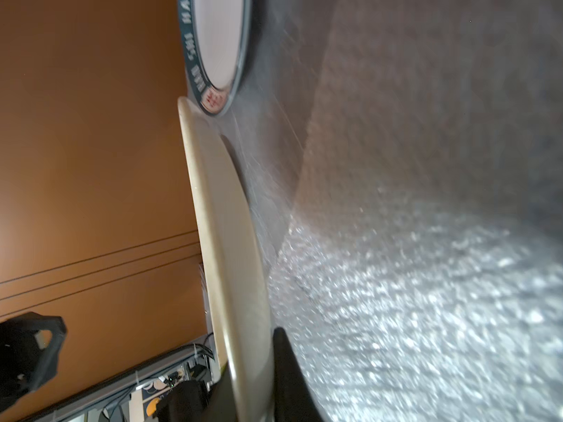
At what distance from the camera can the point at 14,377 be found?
0.656 ft

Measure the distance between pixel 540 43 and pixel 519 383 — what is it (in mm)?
116

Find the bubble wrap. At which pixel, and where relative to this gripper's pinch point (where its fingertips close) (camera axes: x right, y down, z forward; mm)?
(443, 292), offset (84, -13, 24)

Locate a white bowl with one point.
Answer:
[223,238]

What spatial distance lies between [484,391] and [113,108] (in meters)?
0.566

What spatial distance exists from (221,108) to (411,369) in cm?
25.5

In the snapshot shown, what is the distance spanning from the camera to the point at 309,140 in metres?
0.179

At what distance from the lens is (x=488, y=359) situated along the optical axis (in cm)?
11.0

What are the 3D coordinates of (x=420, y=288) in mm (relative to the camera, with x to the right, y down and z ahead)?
(71, 37, 129)

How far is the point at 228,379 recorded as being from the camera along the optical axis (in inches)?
2.65

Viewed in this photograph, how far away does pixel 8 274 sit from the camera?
0.424 metres

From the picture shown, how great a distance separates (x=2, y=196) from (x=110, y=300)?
0.989ft

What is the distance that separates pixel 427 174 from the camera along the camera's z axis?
0.115 meters

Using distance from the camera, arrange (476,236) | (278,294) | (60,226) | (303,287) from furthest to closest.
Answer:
(60,226) → (278,294) → (303,287) → (476,236)

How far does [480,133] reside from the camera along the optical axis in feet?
0.316

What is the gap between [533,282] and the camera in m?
0.093

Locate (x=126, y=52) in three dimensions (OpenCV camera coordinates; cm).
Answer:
(-27.7, -26.4, 39.6)

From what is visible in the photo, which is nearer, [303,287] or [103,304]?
[303,287]

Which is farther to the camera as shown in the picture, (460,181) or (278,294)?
(278,294)
